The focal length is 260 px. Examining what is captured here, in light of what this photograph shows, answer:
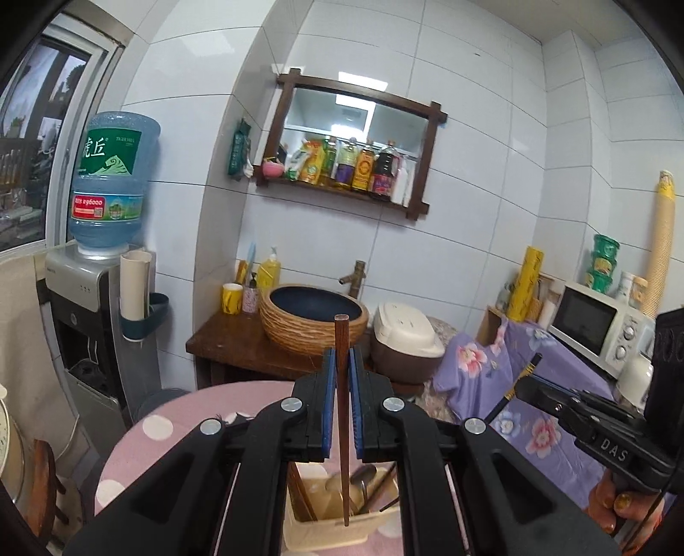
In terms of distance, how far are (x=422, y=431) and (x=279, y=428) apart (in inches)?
1.61

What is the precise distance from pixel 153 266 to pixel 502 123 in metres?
1.68

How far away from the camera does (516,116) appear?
0.96m

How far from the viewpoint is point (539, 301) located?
3.213 ft

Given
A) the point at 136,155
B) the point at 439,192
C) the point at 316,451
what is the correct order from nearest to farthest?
1. the point at 316,451
2. the point at 136,155
3. the point at 439,192

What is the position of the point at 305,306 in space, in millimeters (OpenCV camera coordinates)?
(-146, 77, 1031)

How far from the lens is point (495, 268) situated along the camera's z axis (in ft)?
3.91

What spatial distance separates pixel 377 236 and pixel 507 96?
44.47 inches

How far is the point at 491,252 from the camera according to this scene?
3.832ft

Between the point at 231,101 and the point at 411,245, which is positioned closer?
the point at 231,101

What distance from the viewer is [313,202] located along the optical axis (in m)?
1.07

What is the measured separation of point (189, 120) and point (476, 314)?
151.0 centimetres

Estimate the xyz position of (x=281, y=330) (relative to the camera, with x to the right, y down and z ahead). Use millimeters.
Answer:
(-185, 132, 775)

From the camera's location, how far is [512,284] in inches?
45.37

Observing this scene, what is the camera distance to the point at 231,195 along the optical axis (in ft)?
2.85

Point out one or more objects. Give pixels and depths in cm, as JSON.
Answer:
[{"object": "brown chopstick", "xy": [341, 342], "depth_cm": 11.7}]

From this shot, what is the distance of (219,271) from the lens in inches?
36.58

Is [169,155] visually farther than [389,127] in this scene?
No
